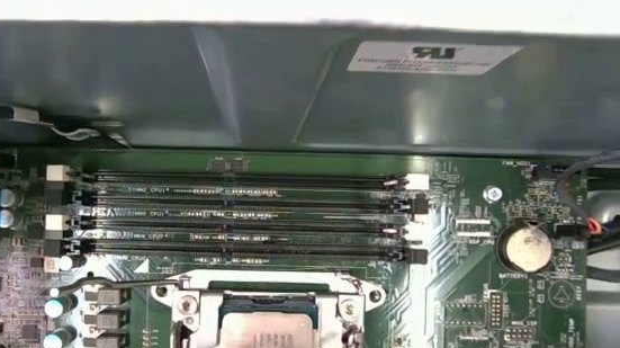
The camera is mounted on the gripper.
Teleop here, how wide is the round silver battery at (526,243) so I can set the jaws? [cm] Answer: Approximately 2.4 centimetres.
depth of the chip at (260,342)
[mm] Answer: Around 189 millimetres.
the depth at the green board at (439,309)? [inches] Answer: Roughly 7.8 inches.
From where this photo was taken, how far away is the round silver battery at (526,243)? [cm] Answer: 19.3 centimetres, roughly.
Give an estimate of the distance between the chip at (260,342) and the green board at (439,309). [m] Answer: Roughly 0.081 metres in a straight line.
